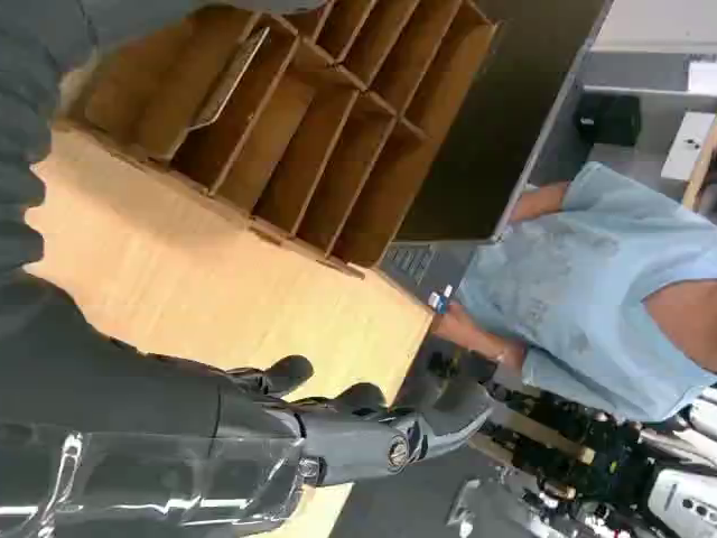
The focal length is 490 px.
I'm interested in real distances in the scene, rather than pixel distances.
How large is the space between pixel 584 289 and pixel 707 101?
2344mm

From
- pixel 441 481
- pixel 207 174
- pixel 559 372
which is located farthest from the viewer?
pixel 441 481

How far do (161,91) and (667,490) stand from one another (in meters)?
2.00

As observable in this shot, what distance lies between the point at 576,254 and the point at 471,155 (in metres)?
0.75

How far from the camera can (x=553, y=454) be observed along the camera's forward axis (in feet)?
6.53

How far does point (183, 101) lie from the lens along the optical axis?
0.27 metres

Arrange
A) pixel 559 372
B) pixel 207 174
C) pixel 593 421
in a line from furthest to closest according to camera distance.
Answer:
pixel 593 421
pixel 559 372
pixel 207 174

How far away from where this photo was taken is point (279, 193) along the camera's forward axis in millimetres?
308

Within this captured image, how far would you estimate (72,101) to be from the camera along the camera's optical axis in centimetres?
27.2

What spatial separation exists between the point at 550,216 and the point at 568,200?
55 mm

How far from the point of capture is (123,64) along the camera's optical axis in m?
0.28

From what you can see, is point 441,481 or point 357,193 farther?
point 441,481

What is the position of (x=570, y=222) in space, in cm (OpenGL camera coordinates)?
(44.3, 9.7, -99.8)

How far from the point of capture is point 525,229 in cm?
104.8

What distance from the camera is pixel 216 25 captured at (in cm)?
28.5

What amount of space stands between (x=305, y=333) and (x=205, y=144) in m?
0.26

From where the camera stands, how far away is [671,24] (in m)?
0.61

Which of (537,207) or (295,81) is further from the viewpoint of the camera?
(537,207)

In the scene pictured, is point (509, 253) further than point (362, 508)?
No

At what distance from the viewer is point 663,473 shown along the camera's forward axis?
166.0 centimetres

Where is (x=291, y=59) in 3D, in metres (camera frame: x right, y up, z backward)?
(-0.042, 0.132, -0.306)

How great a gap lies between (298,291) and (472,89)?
0.25 meters

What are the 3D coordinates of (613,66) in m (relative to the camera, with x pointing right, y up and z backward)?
(1.717, 1.363, -3.207)
